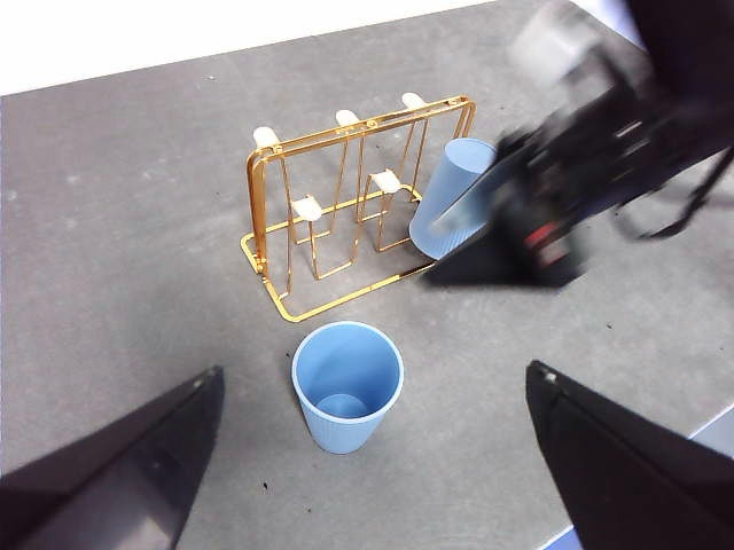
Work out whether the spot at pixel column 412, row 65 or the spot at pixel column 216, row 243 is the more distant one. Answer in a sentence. The spot at pixel column 412, row 65 is further away.
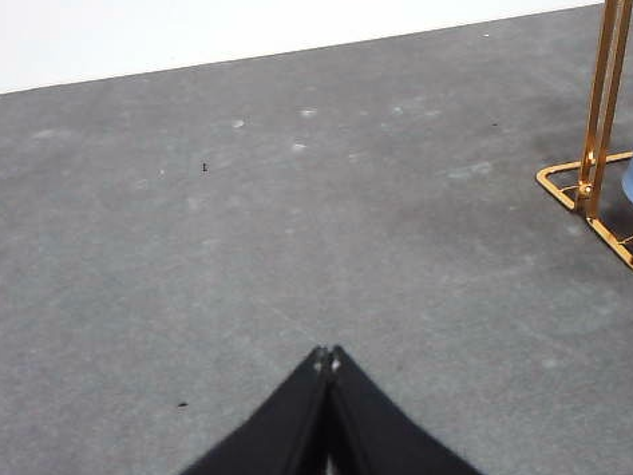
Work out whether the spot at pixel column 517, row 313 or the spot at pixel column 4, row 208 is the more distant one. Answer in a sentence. The spot at pixel column 4, row 208 is further away.
